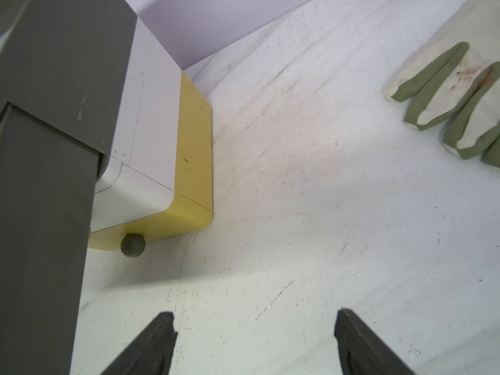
What would it take, sideways and vertically, for the arm to point at the green-fingered glove at pixel (492, 71)? No need to be exact.
right 221 millimetres; up 91 millimetres

How far away along the pointing direction is the green-fingered glove at pixel (492, 71) from the gripper fingertips? No need to be exact.
172 millimetres

